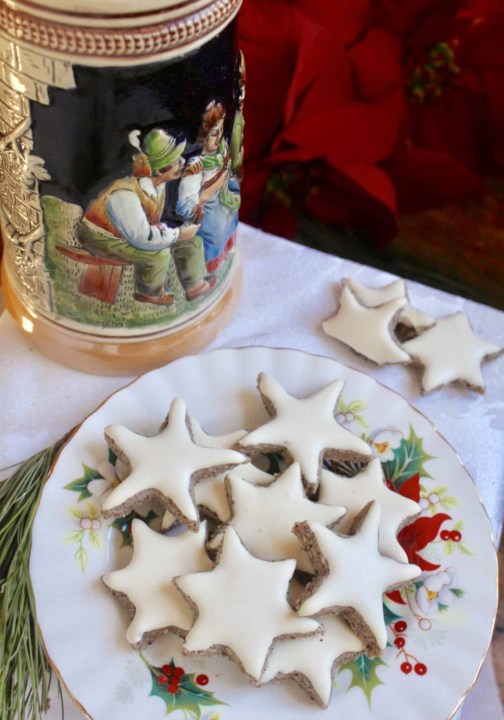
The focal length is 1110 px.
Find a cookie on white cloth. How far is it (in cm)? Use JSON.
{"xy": [368, 328], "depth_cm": 57.2}
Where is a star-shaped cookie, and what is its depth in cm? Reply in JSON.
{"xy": [353, 576], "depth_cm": 46.7}
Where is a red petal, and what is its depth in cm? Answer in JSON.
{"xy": [377, 64], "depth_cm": 64.4}
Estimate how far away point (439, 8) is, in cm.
68.2
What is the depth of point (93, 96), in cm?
43.3
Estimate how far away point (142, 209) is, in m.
0.467
